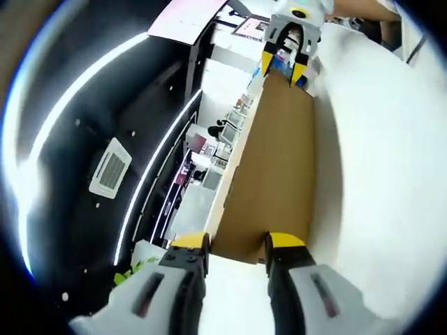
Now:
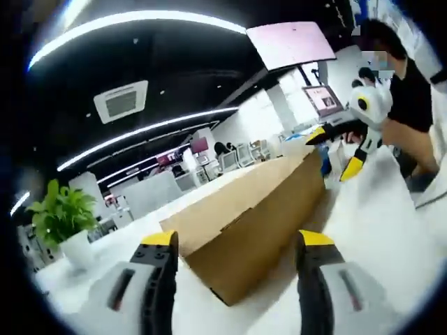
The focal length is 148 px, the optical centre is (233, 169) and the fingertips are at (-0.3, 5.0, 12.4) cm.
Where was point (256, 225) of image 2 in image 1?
[261, 181]
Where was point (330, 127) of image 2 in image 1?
[271, 45]
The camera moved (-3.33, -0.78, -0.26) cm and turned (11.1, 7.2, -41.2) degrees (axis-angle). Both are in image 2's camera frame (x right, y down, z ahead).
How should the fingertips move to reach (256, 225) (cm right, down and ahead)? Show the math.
Same point in image 1: (261, 181)
Lens distortion: small
Without the rotation = (261, 181) rotated by (-11.1, -7.2, 41.2) degrees = (219, 218)
Shift in x = 219 - 256 = -37 px
Pixels from centre = 219 - 233 = -14 px
Depth = (focal length * move right - pixels from centre * move ahead) / shift = (148 * (-3.33) - (-14) * (-0.26)) / (-37) = (-492.84 - 3.64) / (-37) = -496.48 / (-37) = 13.4 cm
Right of the camera ~ 2.2 cm
Down from the camera ~ 5.4 cm
Offset = (right, down, depth) - fingertips = (2.2, 5.4, 13.4) - (-0.3, 5.0, 12.4) = (2.5, 0.4, 1.0) cm
If I closed now, would that point be between the fingertips? maybe
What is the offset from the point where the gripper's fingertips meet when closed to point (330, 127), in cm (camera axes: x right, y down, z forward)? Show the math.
Same point in image 1: (271, 45)
Lens distortion: too large to triangulate
Depth ~ 22.9 cm
Right of the camera ~ 18.5 cm
Down from the camera ~ -8.1 cm
Offset = (right, down, depth) - fingertips = (18.5, -8.1, 22.9) - (-0.3, 5.0, 12.4) = (18.8, -13.1, 10.5) cm
If I closed now, would that point be between the fingertips? no
